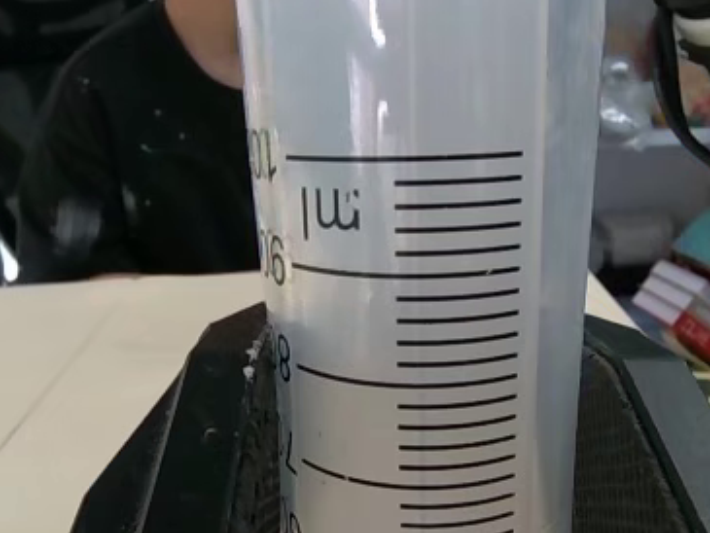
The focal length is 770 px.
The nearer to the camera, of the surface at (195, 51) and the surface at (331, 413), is the surface at (331, 413).
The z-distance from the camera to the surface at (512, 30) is 0.069 metres.
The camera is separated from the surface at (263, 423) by 0.081 metres.
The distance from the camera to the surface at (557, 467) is 0.083 metres.
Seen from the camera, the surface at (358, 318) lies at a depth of 0.075 metres.
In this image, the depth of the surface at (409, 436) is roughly 0.077 metres.
